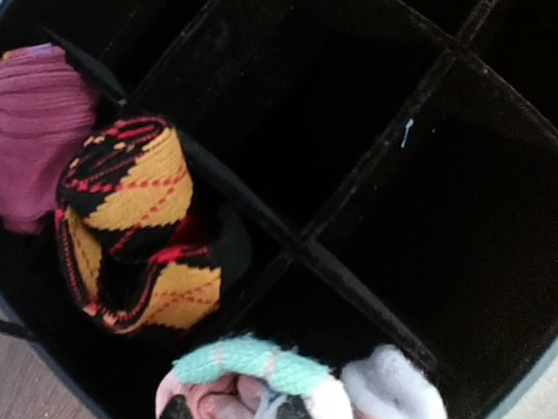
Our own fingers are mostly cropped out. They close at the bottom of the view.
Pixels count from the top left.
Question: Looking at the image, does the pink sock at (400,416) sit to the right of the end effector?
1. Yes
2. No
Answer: 1.

